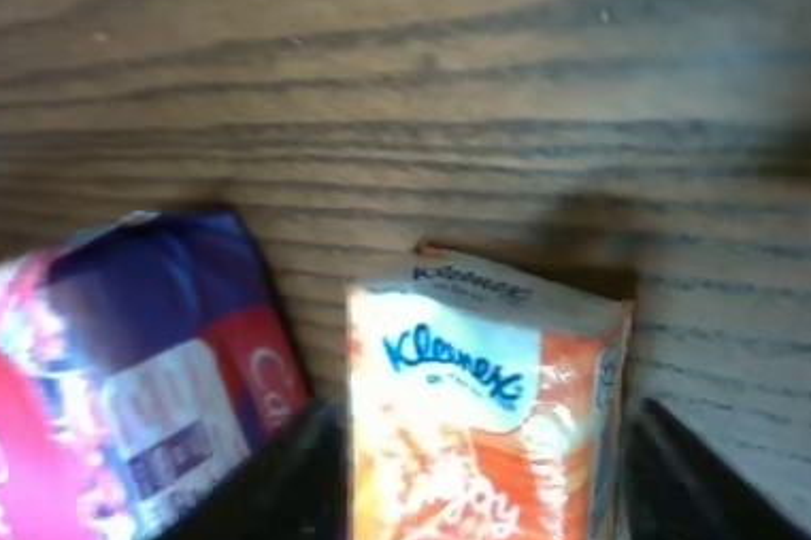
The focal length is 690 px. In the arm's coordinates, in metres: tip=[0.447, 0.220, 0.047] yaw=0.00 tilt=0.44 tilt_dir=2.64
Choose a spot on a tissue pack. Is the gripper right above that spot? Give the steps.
Tissue pack: at (484, 428)
Going straight down, the gripper lands at: (536, 355)
Error right in the picture: about -0.009 m
Error up in the picture: about -0.016 m
Picture right, in the arm's axes = (cos(yaw), sin(yaw)) = (cos(0.00), sin(0.00)) = (1.000, 0.000)
Picture up, in the arm's axes = (-sin(yaw), cos(yaw)) = (0.000, 1.000)
Move = error right * picture right + error up * picture up = -0.009 * (1.000, 0.000) + (-0.016) * (0.000, 1.000) = (-0.009, -0.016) m
Target = tip + move = (0.447, 0.220) + (-0.009, -0.016) = (0.438, 0.204) m
Length of the move = sqrt((-0.009)^2 + (-0.016)^2) = 0.018 m
Lined up (within 0.02 m)? 0.018 < 0.02, so yes
